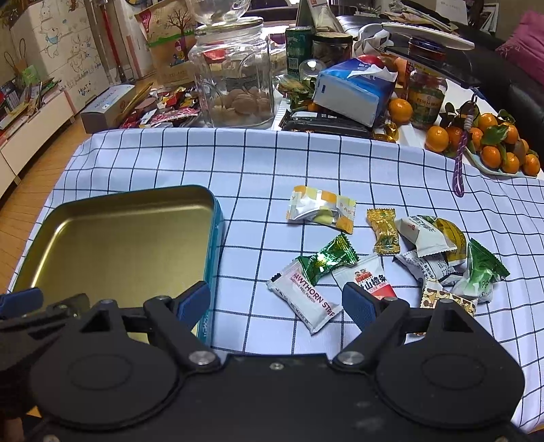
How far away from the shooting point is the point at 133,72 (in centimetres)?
173.8

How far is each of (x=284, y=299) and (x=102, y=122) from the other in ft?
1.58

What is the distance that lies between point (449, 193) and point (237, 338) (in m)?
0.32

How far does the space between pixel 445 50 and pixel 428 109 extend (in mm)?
143

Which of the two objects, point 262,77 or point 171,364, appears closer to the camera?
point 171,364

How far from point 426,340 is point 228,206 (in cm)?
26.8

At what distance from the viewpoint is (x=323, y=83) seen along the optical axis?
0.34m

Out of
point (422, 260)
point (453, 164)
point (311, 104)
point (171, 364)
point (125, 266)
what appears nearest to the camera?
point (171, 364)

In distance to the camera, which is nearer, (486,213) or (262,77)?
(486,213)

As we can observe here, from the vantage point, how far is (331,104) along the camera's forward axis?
13.90 inches

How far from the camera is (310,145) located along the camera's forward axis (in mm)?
311

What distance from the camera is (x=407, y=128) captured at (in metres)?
0.35

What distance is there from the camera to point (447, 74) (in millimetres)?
257

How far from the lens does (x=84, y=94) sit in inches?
61.01

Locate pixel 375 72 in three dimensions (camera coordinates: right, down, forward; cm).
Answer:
(15.3, -23.7, 32.6)

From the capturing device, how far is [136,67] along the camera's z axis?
1.71 meters

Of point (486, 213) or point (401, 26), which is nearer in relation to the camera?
point (486, 213)

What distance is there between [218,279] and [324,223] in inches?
4.91

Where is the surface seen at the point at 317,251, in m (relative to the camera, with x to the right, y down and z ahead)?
(0.039, 0.028, 0.253)

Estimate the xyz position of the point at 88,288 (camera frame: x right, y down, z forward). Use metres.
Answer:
(-0.227, 0.078, 0.234)

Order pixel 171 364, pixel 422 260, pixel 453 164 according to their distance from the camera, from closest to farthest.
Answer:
pixel 171 364 → pixel 422 260 → pixel 453 164

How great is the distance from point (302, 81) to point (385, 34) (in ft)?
1.26

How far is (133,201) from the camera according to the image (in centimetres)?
29.2
